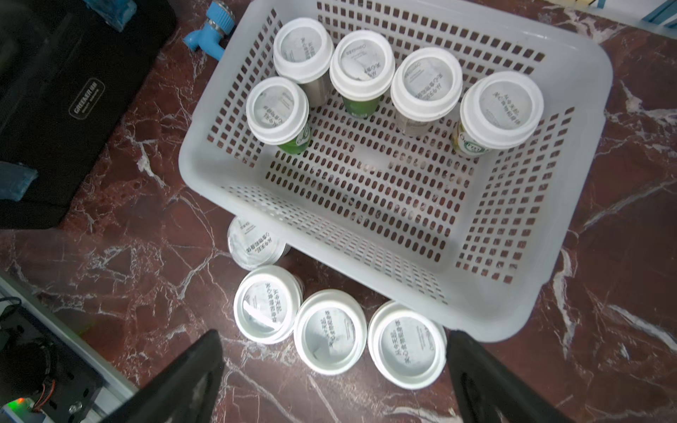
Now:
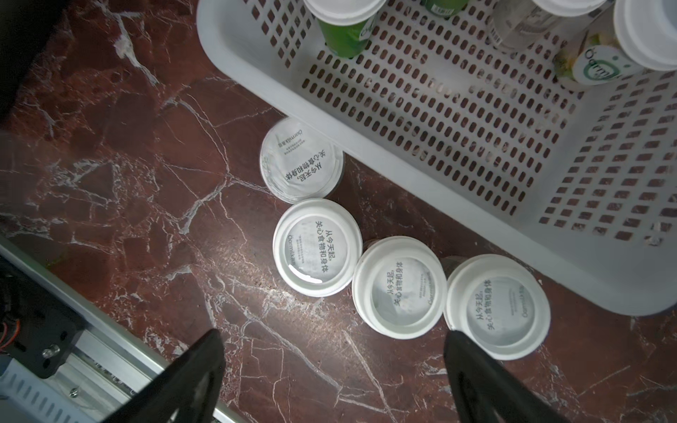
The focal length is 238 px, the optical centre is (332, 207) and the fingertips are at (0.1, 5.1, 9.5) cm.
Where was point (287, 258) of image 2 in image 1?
[245, 313]
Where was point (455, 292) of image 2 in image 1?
[372, 332]
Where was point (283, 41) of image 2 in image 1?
[245, 152]
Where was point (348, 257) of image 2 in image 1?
[289, 310]
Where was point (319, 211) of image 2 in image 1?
[266, 276]
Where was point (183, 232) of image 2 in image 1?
[180, 297]
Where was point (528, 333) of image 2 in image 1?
[432, 364]
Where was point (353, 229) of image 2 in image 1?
[291, 288]
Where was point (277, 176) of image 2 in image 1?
[240, 251]
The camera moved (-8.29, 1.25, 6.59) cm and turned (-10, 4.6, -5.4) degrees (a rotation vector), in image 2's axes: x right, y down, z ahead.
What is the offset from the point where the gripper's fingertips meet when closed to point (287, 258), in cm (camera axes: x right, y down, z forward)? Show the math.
In image 1: (245, 313)
Lens distortion: small
With the camera's turn undone = (245, 313) rotated by (10, -4.6, 5.4) degrees = (221, 260)
Parallax in x = 221 − 287 = -66 px
Pixels from centre = 221 − 332 = -111 px
Depth = (focal length × move right − pixels from centre × move ahead) ÷ parallax = (238 × (-8.29) − (-111) × 6.59) ÷ (-66) = (-1973.02 − (-731.49)) ÷ (-66) = -1241.53 ÷ (-66) = 18.8 cm
Right of the camera ≈ -3.6 cm
Down from the camera ≈ 3.7 cm
From the fingertips = (right, down, depth) − fingertips = (-3.6, 3.7, 18.8) − (0.1, 5.1, 9.5) = (-3.7, -1.4, 9.3) cm
Would the fingertips close on that exact spot? no
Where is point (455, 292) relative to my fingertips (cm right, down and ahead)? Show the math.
In image 1: (372, 332)
Lens distortion: small
With the camera's turn undone = (372, 332) rotated by (10, -4.6, 5.4) degrees = (341, 284)
Parallax in x = 341 − 455 = -114 px
Pixels from centre = 341 − 332 = 9 px
Depth = (focal length × move right − pixels from centre × move ahead) ÷ parallax = (238 × (-8.29) − 9 × 6.59) ÷ (-114) = (-1973.02 − 59.31) ÷ (-114) = -2032.33 ÷ (-114) = 17.8 cm
Right of the camera ≈ 9.2 cm
Down from the camera ≈ 5.9 cm
From the fingertips = (right, down, depth) − fingertips = (9.2, 5.9, 17.8) − (0.1, 5.1, 9.5) = (9.1, 0.8, 8.3) cm
Would the fingertips close on that exact spot? no
